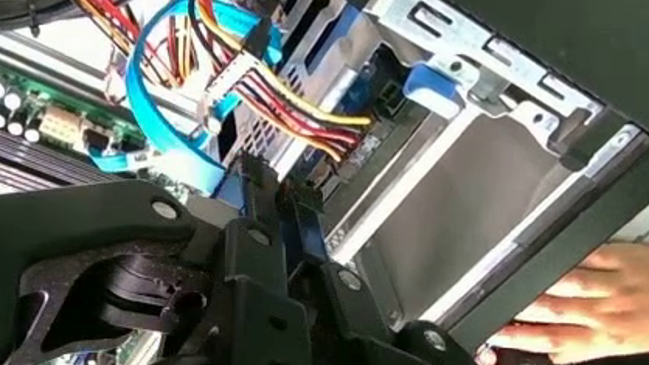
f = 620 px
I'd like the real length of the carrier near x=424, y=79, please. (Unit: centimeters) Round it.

The length of the carrier near x=424, y=79 is about 2 cm.

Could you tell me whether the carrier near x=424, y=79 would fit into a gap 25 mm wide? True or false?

true

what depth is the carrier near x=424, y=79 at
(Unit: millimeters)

The carrier near x=424, y=79 sits 180 mm from the camera.

